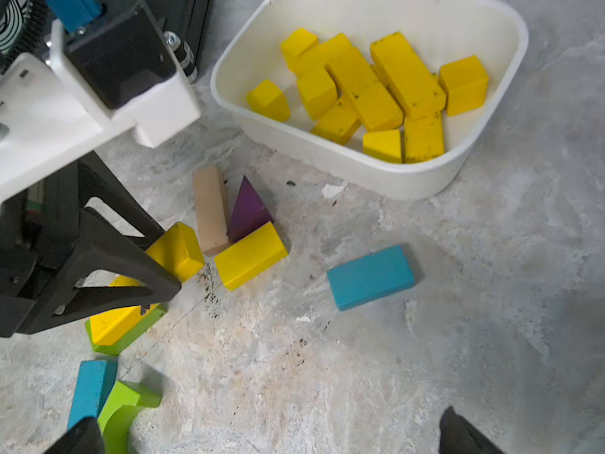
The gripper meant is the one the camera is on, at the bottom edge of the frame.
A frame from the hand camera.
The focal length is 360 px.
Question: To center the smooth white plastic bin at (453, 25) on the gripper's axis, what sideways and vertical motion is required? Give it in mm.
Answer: Right 161 mm, then up 96 mm.

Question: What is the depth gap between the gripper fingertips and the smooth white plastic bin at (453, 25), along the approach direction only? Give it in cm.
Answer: Around 28.7 cm.

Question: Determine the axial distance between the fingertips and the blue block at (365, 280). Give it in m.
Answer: Around 0.168 m.

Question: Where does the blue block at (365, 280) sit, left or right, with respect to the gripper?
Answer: Right.

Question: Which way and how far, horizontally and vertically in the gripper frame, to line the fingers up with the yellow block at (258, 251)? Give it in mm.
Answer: Left 5 mm, then down 67 mm.

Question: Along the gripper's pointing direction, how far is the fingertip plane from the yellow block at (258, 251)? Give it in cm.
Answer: Around 21.0 cm.

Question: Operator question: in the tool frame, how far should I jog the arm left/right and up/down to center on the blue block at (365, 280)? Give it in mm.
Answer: Right 77 mm, then down 66 mm.

